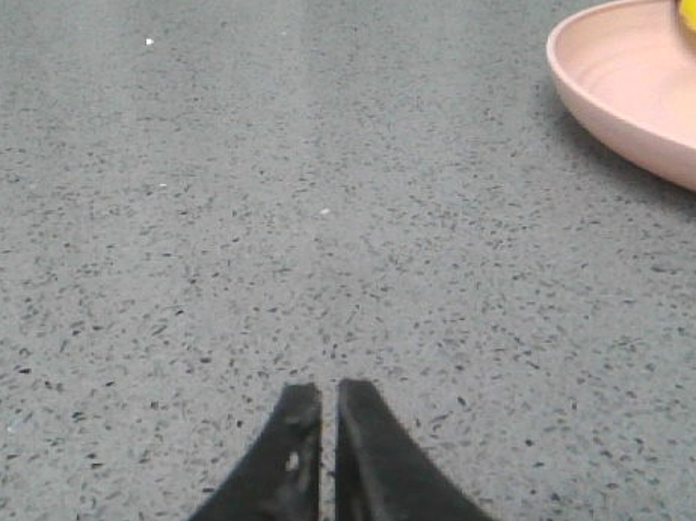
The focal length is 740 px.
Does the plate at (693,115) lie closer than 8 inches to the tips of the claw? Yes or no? no
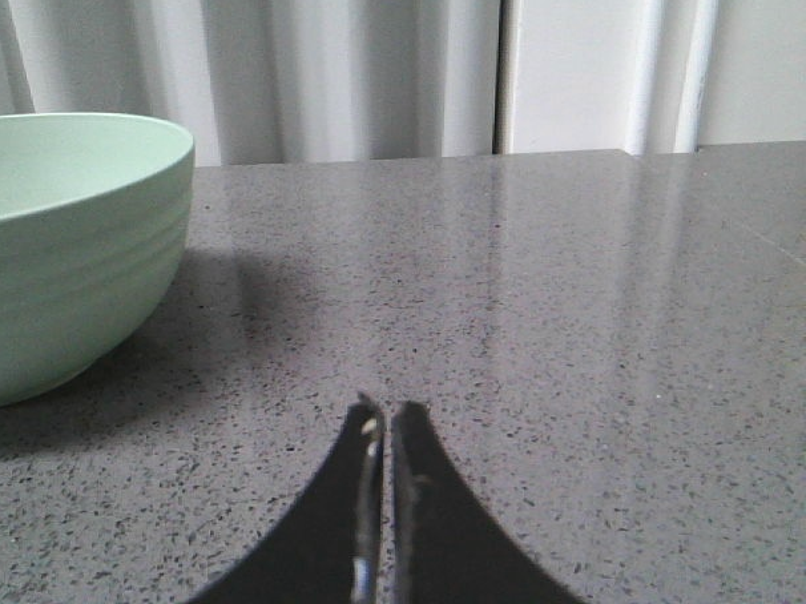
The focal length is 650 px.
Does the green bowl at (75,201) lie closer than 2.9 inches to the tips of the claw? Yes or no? no
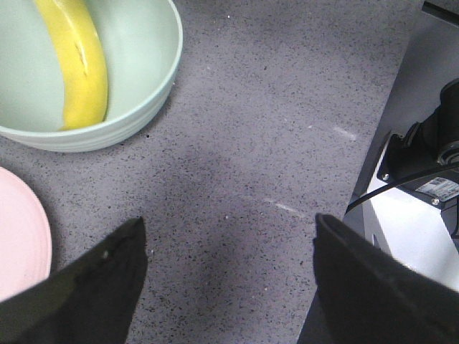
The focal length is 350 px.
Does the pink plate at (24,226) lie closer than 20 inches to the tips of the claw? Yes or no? yes
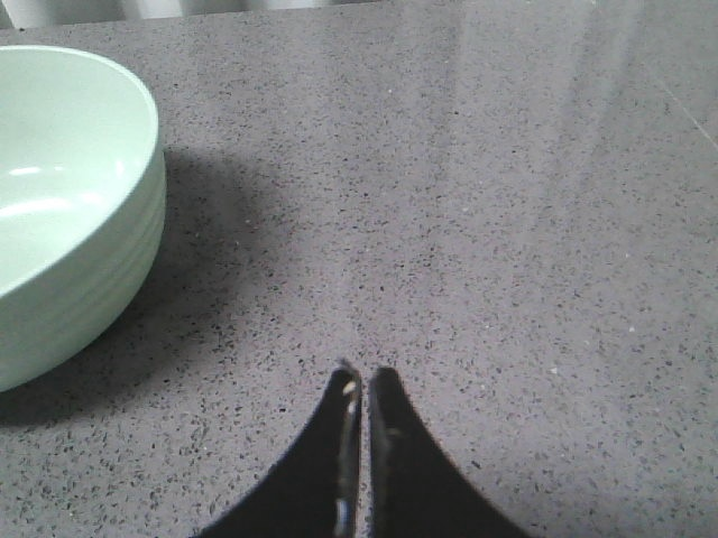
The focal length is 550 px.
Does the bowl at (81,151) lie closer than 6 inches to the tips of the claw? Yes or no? no
